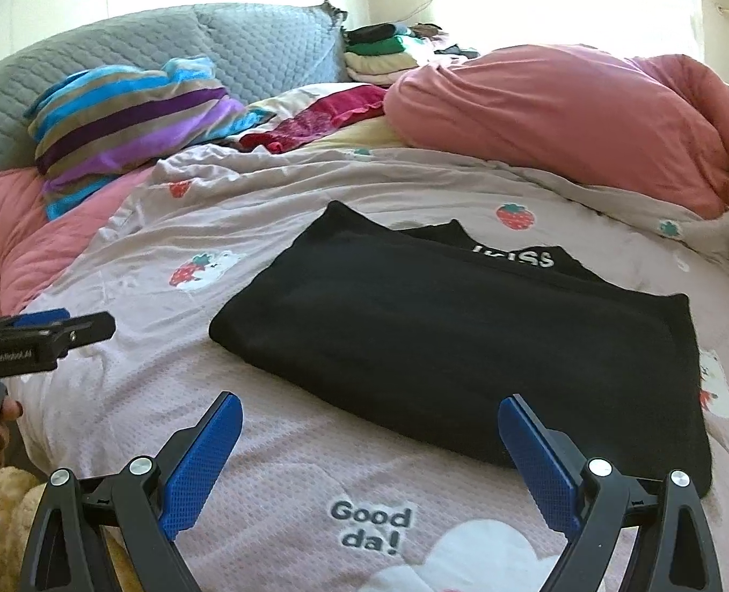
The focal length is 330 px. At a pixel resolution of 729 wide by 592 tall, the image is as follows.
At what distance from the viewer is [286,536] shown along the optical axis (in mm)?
144

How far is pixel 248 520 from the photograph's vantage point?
14.9 cm

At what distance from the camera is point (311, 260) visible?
31.4 cm

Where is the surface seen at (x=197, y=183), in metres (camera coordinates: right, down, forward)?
(-0.302, -0.206, 0.519)

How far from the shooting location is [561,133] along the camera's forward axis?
0.405 metres

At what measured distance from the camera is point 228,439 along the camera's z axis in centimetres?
9.8

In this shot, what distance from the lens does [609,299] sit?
0.857ft

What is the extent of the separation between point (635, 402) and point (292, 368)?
0.852 feet

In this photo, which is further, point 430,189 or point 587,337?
point 430,189

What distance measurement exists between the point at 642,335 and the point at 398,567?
27.4cm

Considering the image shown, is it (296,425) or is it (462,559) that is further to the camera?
(296,425)

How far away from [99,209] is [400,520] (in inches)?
27.05

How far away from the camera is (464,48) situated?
6.313ft

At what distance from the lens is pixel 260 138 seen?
725 millimetres

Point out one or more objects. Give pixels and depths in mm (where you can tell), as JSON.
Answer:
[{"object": "striped pillow", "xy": [125, 115], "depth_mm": 478}, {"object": "black garment", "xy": [458, 342], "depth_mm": 230}, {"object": "bunched salmon duvet", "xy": [560, 115], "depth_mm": 393}, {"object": "grey quilted headboard", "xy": [78, 67]}, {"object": "pink printed bedspread", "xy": [277, 470], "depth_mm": 177}]

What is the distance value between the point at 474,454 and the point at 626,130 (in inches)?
20.11

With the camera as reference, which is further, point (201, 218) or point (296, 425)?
point (201, 218)

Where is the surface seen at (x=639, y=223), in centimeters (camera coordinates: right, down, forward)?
(41.2, -11.4, 35.9)
